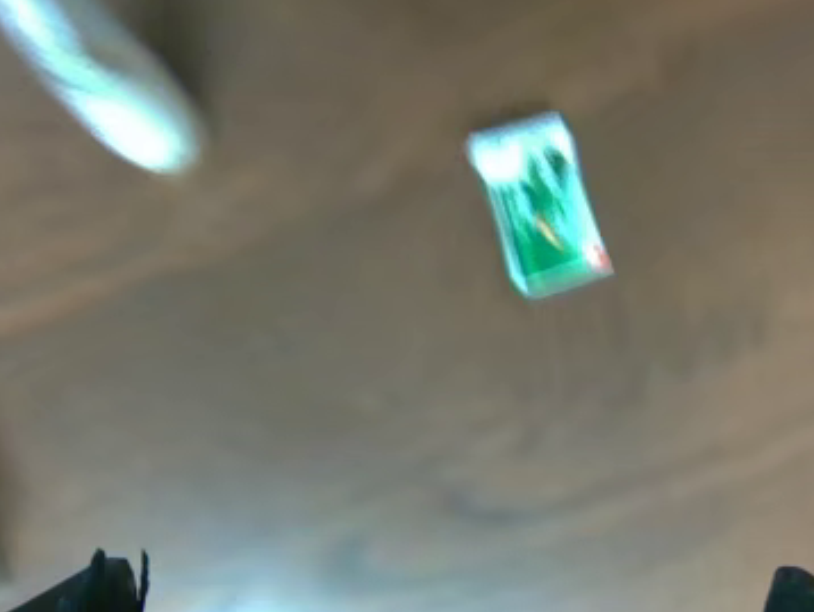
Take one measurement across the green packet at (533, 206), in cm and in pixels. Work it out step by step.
True size ≈ 5.3 cm
Edges: (495, 220), (584, 190)
Size in the image = √((584 − 495)² + (220 − 190)²) = 94 px
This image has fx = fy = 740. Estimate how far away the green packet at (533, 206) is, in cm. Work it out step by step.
Depth = focal length × true size ÷ size in the image = 740 × 5.3 ÷ 94 = 41.7 cm
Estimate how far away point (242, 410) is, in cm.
42.5
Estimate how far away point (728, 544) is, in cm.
45.3
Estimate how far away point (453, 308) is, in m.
0.44
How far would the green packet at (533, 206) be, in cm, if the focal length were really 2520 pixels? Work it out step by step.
Depth = focal length × true size ÷ size in the image = 2520 × 5.3 ÷ 94 = 142.1 cm
